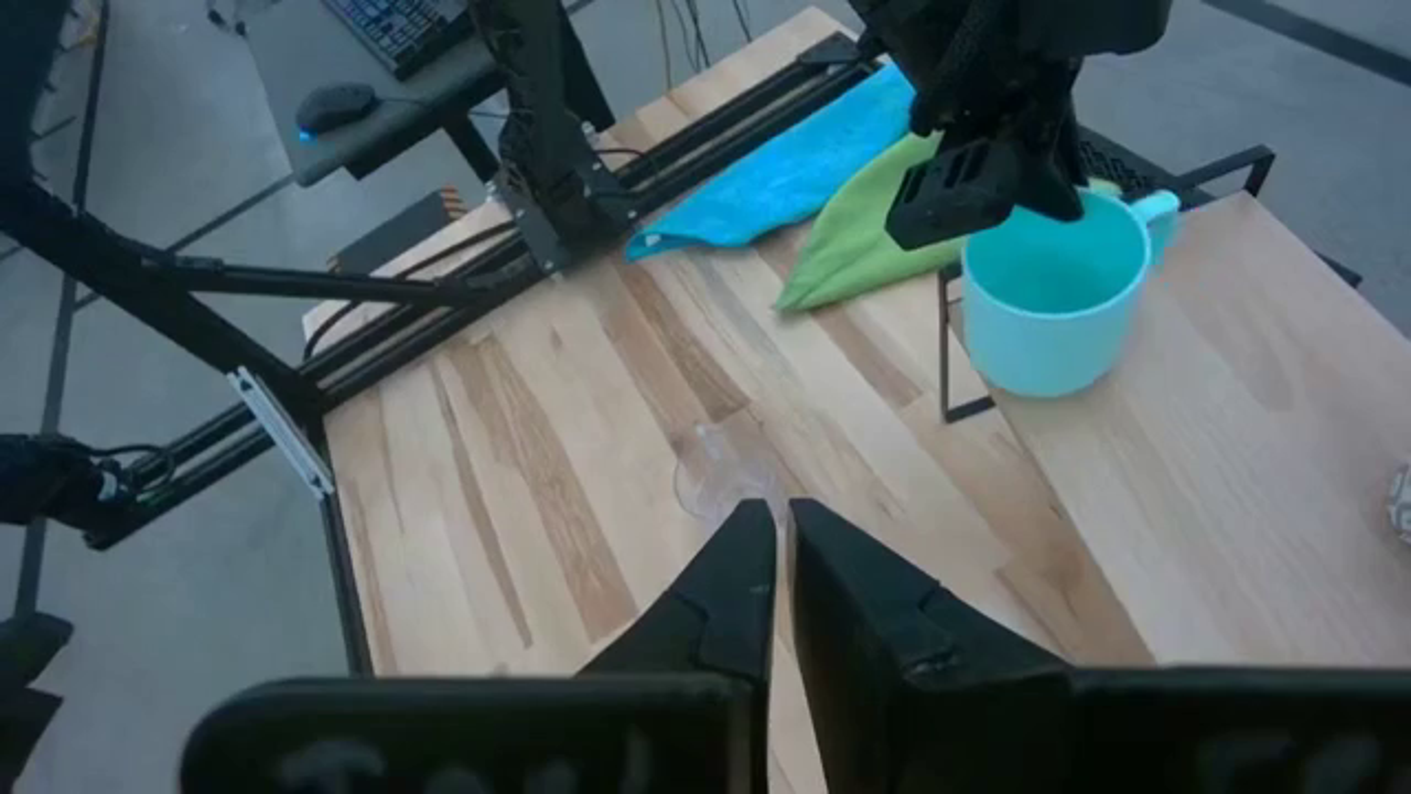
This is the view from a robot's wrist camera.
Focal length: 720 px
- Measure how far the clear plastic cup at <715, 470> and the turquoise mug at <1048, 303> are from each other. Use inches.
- 12.0 in
